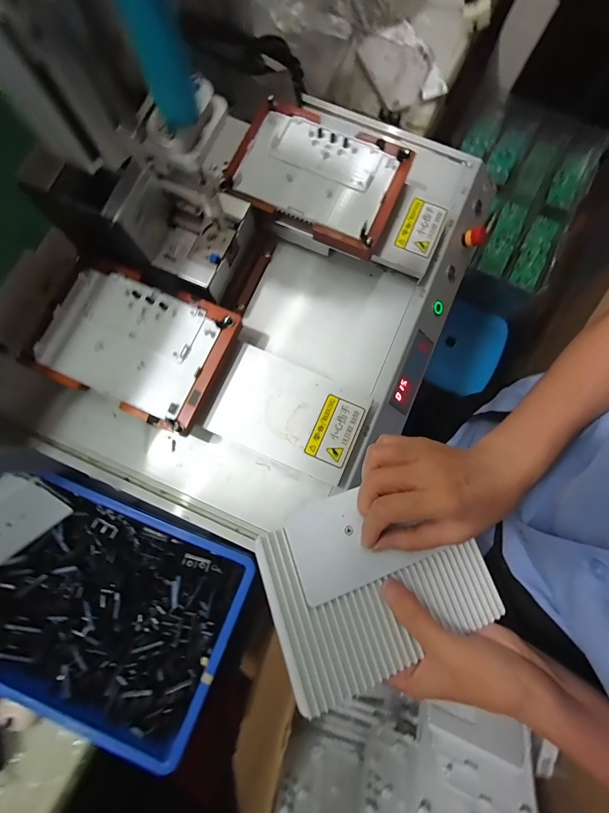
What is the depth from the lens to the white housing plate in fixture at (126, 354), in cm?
42.9
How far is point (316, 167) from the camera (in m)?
0.464
